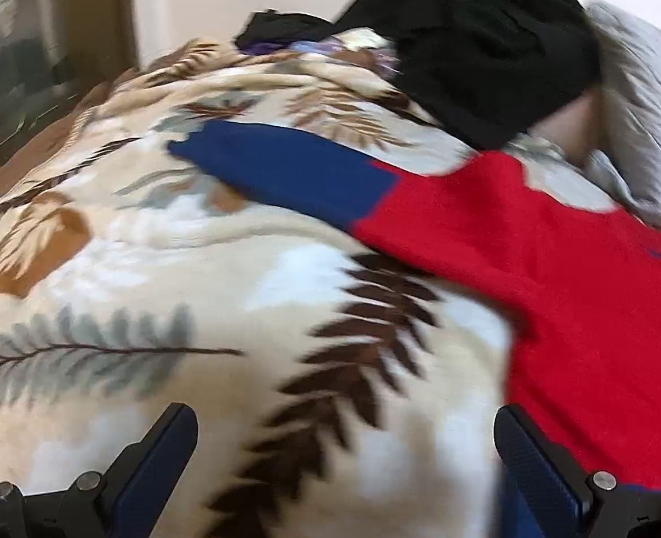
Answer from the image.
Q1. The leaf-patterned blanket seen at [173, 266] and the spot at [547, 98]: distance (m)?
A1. 0.52 m

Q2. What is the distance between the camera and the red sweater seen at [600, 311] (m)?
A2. 0.19 m

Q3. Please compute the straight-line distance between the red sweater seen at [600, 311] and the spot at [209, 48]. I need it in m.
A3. 0.62 m

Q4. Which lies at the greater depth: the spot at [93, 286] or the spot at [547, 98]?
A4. the spot at [547, 98]

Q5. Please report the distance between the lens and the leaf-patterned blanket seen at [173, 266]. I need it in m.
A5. 0.20 m

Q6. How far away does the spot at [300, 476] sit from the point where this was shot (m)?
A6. 0.12 m

